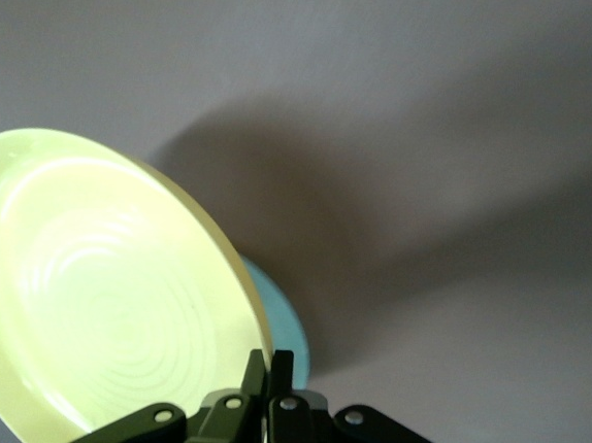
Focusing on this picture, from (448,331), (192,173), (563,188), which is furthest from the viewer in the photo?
(192,173)

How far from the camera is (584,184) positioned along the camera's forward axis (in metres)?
0.205

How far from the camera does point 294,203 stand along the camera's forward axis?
10.36 inches

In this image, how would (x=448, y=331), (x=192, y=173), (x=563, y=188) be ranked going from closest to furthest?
(x=563, y=188) → (x=448, y=331) → (x=192, y=173)

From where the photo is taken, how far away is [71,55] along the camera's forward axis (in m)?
0.281

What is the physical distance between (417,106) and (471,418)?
0.701ft

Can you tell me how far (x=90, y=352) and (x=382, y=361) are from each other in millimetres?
186

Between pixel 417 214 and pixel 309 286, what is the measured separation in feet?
0.296

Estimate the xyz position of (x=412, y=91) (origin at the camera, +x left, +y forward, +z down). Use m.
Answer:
(-0.064, 0.219, -0.071)

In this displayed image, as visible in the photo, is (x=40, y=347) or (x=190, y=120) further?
(x=190, y=120)

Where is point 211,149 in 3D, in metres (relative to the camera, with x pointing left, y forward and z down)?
(0.056, 0.270, -0.048)

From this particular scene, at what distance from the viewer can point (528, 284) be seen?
0.230m

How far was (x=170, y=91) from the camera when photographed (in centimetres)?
26.6

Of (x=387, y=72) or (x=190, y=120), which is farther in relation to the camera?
(x=190, y=120)

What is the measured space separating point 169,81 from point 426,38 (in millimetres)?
161

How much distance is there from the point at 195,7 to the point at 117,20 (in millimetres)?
59

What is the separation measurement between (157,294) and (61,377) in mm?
89

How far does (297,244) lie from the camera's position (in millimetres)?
272

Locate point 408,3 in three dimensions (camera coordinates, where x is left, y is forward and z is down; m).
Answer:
(-0.058, 0.206, -0.113)

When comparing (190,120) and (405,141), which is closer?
(405,141)

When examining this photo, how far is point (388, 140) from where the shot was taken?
23.1cm

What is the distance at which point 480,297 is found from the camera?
9.53 inches

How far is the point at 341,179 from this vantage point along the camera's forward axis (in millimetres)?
247
